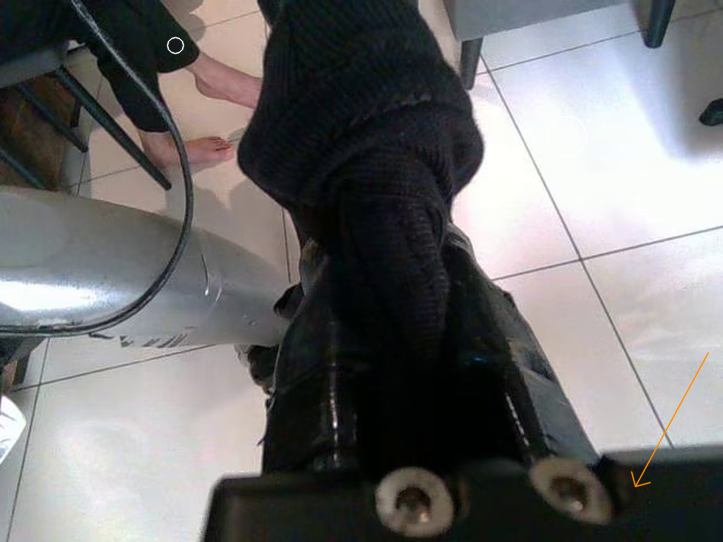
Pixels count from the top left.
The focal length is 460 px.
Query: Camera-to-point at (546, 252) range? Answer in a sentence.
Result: Along the camera's viewing axis, the point at (546, 252) is 0.868 m out.
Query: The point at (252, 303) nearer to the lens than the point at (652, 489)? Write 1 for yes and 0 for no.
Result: 0
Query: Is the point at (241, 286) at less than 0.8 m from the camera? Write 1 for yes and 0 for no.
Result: 1
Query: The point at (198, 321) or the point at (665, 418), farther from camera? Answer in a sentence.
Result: From the camera's viewpoint, the farther of the point at (198, 321) and the point at (665, 418) is the point at (665, 418).
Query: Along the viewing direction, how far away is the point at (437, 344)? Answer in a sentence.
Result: The point at (437, 344) is at a depth of 0.063 m.
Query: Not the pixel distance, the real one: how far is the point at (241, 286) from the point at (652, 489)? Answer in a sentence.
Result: The straight-line distance between the point at (241, 286) and the point at (652, 489) is 0.315 m.
